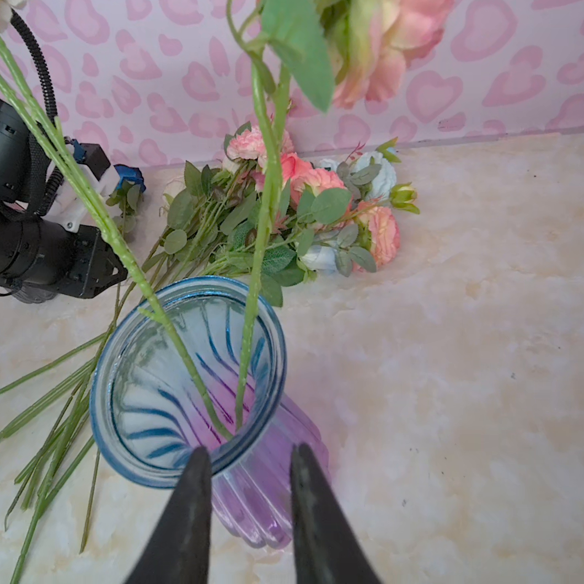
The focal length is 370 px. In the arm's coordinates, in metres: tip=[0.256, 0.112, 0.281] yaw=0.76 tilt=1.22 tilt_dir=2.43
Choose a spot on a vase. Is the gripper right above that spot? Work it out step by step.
Vase: pixel (150, 419)
Where the gripper would land: (338, 565)
Offset right in the picture ~ -0.074 m
Offset up in the picture ~ 0.046 m
Picture right, in the arm's axes = (cos(yaw), sin(yaw)) = (cos(0.76), sin(0.76)) = (0.725, 0.689)
Picture up, in the arm's axes = (-sin(yaw), cos(yaw)) = (-0.689, 0.725)
Move = offset right * picture right + offset up * picture up = -0.074 * (0.725, 0.689) + 0.046 * (-0.689, 0.725) = (-0.085, -0.018) m
Target = tip + move = (0.256, 0.112) + (-0.085, -0.018) = (0.171, 0.094) m
Distance to move = sqrt((-0.085)**2 + (-0.018)**2) = 0.087 m
Lined up (within 0.02 m)? 0.087 >= 0.02, so no
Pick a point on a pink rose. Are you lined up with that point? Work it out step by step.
Pink rose: pixel (378, 219)
Where the gripper would land: (338, 565)
Offset right in the picture ~ 0.097 m
Offset up in the picture ~ 0.273 m
Picture right, in the arm's axes = (cos(yaw), sin(yaw)) = (cos(0.76), sin(0.76)) = (0.725, 0.689)
Picture up, in the arm's axes = (-sin(yaw), cos(yaw)) = (-0.689, 0.725)
Move = offset right * picture right + offset up * picture up = 0.097 * (0.725, 0.689) + 0.273 * (-0.689, 0.725) = (-0.118, 0.265) m
Target = tip + move = (0.256, 0.112) + (-0.118, 0.265) = (0.138, 0.377) m
Distance to move = sqrt((-0.118)**2 + 0.265**2) = 0.290 m
Lined up (within 0.02 m)? 0.290 >= 0.02, so no
